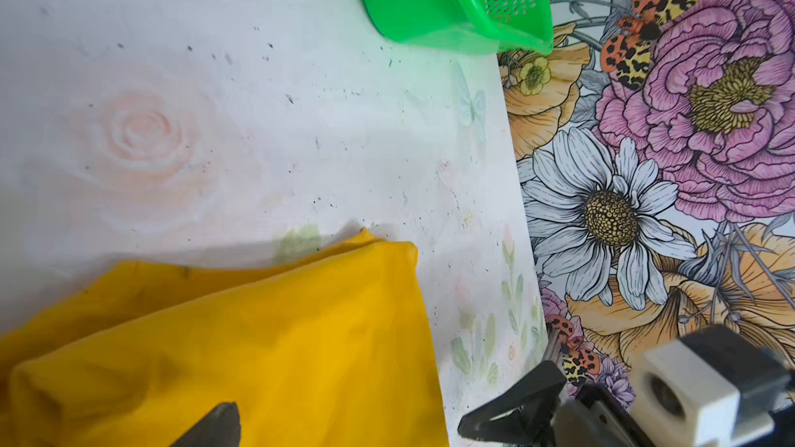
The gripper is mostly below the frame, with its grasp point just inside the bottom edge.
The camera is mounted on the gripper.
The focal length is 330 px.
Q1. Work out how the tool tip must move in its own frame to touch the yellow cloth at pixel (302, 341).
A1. 46 millimeters to the left, 27 millimeters down, 61 millimeters forward

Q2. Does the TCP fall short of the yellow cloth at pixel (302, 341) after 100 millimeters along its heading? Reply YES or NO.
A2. NO

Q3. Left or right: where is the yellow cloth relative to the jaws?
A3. left

